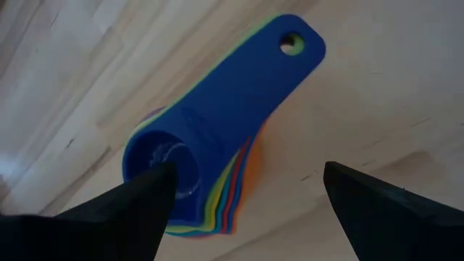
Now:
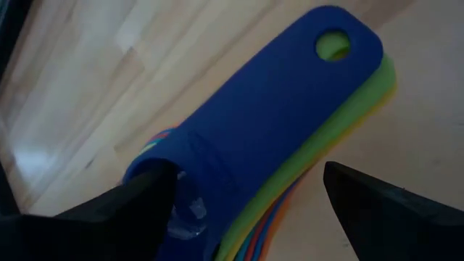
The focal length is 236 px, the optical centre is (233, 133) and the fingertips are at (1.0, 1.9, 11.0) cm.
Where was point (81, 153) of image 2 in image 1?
[62, 133]
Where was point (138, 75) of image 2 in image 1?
[118, 52]
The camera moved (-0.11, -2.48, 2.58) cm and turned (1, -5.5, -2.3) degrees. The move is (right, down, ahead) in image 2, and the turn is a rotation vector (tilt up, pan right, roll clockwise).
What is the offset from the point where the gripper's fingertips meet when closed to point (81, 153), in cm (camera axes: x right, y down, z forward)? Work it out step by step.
Match in image 1: (62, 133)
Lens distortion: small
With the camera's turn undone = (62, 133) rotated by (-1, 5.5, 2.3) degrees = (94, 131)
Disparity in y = 131 - 153 = -22 px
Pixels from centre = 131 - 133 = -2 px
Depth = (focal length * move down - pixels from centre * move ahead) / disparity = (236 * (-2.48) - (-2) * 2.58) / (-22) = (-585.28 - (-5.16)) / (-22) = -580.12 / (-22) = 26.4 cm
Right of the camera: about -17.2 cm
Down from the camera: about 2.3 cm
From the fingertips = (right, down, depth) - fingertips = (-17.2, 2.3, 26.4) - (1.0, 1.9, 11.0) = (-18.2, 0.4, 15.4) cm
Between the fingers? no
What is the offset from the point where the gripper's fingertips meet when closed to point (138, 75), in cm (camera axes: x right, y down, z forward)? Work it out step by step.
Match in image 1: (118, 52)
Lens distortion: small
With the camera's turn undone = (118, 52) rotated by (-1, 5.5, 2.3) degrees = (148, 56)
Disparity in y = 56 - 75 = -19 px
Pixels from centre = 56 - 133 = -77 px
Depth = (focal length * move down - pixels from centre * move ahead) / disparity = (236 * (-2.48) - (-77) * 2.58) / (-19) = (-585.28 - (-198.66)) / (-19) = -386.62 / (-19) = 20.3 cm
Right of the camera = (x - centre x) * depth / focal length = (138 - 233) * 20.3 / 236 = -8.2 cm
Down from the camera = (y - centre y) * depth / focal length = (75 - 133) * 20.3 / 236 = -5.0 cm
From the fingertips = (right, down, depth) - fingertips = (-8.2, -5.0, 20.3) - (1.0, 1.9, 11.0) = (-9.2, -6.9, 9.3) cm
Between the fingers? no
